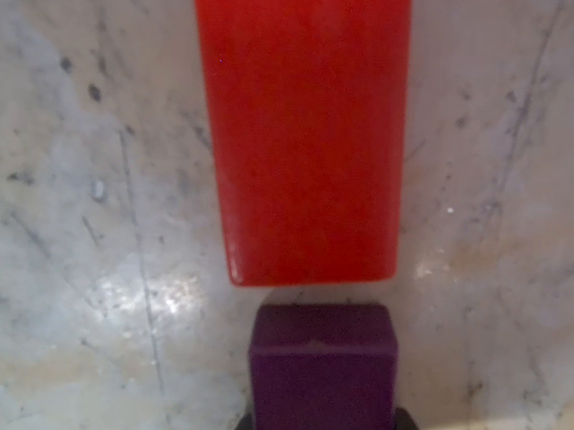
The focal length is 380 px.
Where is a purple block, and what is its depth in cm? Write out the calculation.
Location: (322, 351)
Opposite edges: (254, 428), (392, 428)
Apparent size = 392 - 254 = 138 px
Physical size ≈ 3.0 cm
Distance from the camera = focal length · physical size / apparent size = 380 · 3.0 / 138 = 8.3 cm
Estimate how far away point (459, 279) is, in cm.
8.6
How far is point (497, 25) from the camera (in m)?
0.068
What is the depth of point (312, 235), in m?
0.066
